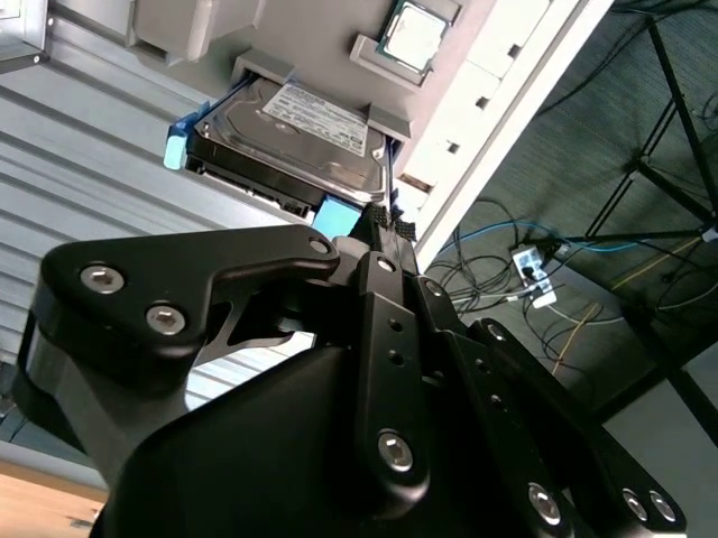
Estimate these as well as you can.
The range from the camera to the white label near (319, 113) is 0.277 meters.
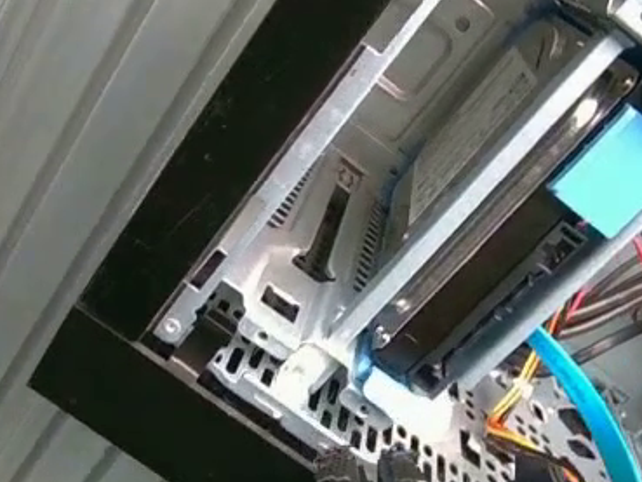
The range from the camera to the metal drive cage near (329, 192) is 0.284 meters.
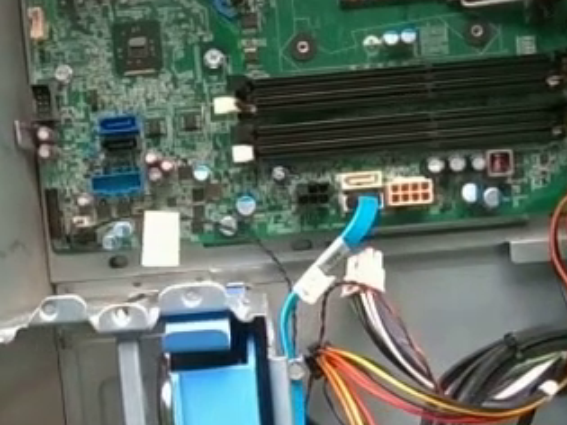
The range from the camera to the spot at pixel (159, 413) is 0.185 meters.
